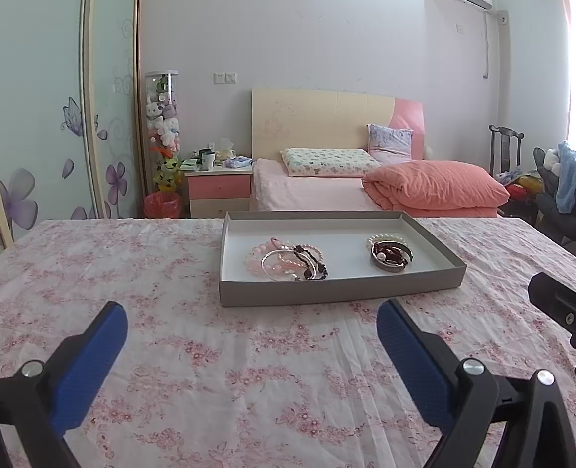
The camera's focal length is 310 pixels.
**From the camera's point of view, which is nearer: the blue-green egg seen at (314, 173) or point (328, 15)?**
No blue-green egg visible.

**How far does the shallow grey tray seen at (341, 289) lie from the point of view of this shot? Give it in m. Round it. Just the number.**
0.33

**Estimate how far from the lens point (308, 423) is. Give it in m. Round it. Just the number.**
0.20

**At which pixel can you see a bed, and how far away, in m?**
(319, 190), 1.69 m

